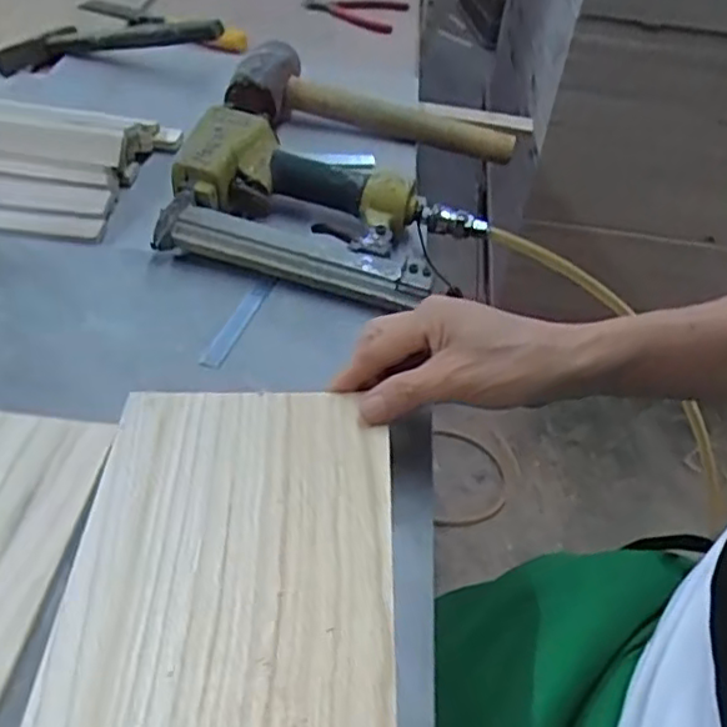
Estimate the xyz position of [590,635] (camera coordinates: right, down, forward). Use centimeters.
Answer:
(12.4, 14.9, 39.7)

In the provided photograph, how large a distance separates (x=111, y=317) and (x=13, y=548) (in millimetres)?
188

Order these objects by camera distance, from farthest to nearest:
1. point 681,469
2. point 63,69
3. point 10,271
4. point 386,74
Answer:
point 681,469 → point 386,74 → point 63,69 → point 10,271

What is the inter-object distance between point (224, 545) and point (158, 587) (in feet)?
0.117

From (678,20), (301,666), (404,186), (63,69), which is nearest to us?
(301,666)

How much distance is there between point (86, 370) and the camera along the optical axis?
462 mm

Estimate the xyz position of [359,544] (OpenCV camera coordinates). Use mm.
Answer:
(-2, 88, 352)

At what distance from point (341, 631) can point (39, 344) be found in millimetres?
290

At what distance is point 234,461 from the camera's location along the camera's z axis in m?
0.385

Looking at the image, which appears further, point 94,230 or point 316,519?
point 94,230

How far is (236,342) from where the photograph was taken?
0.493 metres

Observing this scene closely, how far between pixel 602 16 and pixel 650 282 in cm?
44.7

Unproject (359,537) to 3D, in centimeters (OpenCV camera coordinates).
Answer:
(-0.2, 8.5, 35.5)

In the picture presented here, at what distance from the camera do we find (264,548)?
1.153 ft

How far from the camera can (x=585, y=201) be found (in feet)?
3.932

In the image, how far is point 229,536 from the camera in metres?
0.355

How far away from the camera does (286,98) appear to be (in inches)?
28.06

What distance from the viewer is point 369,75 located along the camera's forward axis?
3.090 feet

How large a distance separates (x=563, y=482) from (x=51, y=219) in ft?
3.239

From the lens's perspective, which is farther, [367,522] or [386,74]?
[386,74]

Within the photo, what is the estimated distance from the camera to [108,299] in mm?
513

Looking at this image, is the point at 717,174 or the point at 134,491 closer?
the point at 134,491

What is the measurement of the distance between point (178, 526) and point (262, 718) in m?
0.104
